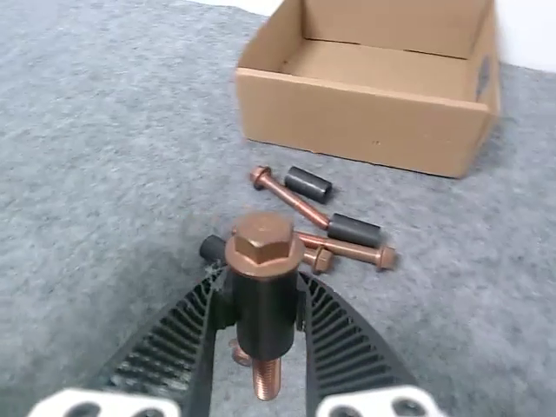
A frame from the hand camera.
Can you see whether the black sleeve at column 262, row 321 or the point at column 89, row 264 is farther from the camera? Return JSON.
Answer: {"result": "point at column 89, row 264"}
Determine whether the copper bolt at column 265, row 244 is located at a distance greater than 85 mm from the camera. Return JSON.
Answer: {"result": true}
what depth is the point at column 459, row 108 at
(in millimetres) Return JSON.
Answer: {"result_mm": 257}
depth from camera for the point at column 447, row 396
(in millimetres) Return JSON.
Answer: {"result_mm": 217}
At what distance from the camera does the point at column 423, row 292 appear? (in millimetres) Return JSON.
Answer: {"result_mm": 255}
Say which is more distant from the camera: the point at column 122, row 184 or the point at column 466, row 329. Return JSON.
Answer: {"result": "point at column 122, row 184"}
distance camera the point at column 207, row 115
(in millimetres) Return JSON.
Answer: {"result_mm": 370}
